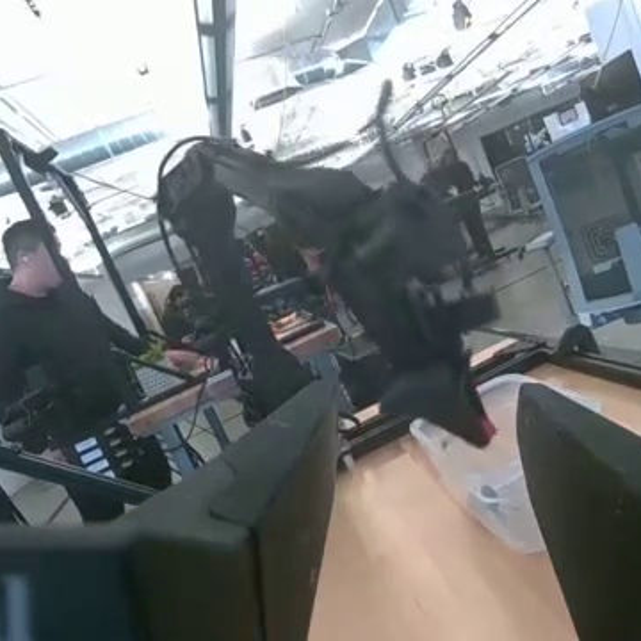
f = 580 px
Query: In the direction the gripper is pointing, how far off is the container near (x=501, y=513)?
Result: 25.1 cm
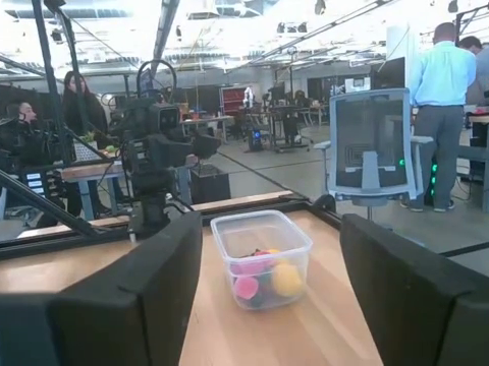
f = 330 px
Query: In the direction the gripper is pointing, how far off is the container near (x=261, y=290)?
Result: 25.7 cm
